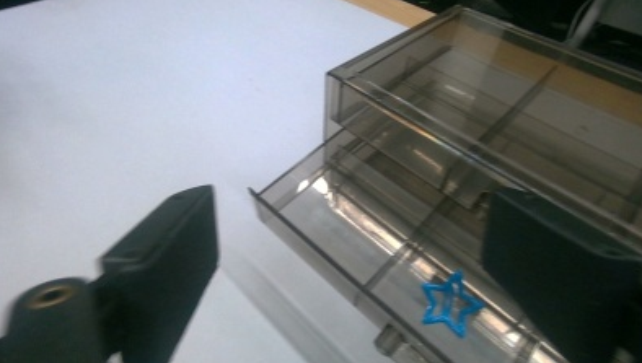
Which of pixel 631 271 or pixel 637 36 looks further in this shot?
pixel 637 36

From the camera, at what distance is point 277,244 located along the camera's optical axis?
0.786 ft

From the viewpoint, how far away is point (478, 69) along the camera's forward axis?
24.7cm

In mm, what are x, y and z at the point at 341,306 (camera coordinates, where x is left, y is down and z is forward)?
(-12, 76, 215)

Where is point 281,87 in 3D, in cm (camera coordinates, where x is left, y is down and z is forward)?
(4.0, -9.4, 35.1)

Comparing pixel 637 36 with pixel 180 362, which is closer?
pixel 180 362

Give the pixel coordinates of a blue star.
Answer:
(450, 303)

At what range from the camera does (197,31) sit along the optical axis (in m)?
0.419

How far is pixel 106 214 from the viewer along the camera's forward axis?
0.823 feet

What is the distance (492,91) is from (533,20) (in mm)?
1518

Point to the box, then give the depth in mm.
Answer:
[520, 126], 220 mm

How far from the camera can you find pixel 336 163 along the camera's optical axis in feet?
0.762

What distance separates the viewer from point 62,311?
52mm

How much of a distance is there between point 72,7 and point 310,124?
0.391 m

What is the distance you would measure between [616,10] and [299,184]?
57.86 inches

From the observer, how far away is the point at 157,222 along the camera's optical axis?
73mm

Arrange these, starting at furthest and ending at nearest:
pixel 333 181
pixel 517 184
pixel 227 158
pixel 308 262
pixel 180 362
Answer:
pixel 227 158
pixel 333 181
pixel 308 262
pixel 180 362
pixel 517 184

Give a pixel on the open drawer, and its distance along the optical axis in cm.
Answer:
(359, 248), 23.9 cm

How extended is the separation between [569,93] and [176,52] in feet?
1.205

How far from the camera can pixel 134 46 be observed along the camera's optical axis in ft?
1.303
